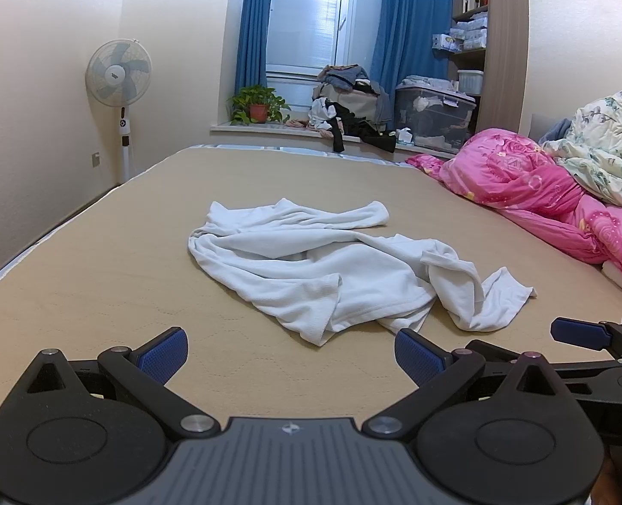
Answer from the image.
The camera is separated from the wide tan mattress seen at x=130, y=268 by 466 millimetres.
The 3D distance between the pink quilt seen at x=529, y=182 and the wide tan mattress seen at x=130, y=268 comes to 1266 millimetres.
The standing fan seen at x=118, y=75 appears at a camera distance of 1488 millimetres.
Out of the potted plant seen at x=259, y=105 and the pink quilt seen at x=529, y=182, closest to the camera is the pink quilt.
The distance from the camera to the surface at x=187, y=110 is 1968 millimetres.
The surface at x=399, y=274 is at a depth of 473 millimetres.
